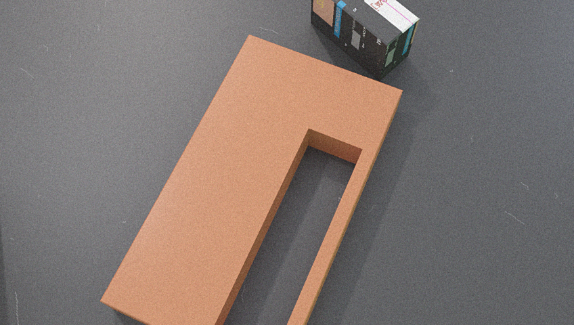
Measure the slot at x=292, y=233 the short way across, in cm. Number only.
3.1
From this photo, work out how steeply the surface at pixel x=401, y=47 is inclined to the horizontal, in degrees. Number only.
90
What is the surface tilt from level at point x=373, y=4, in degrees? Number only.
0
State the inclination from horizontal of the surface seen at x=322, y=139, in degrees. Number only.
90
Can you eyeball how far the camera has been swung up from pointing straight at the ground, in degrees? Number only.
23
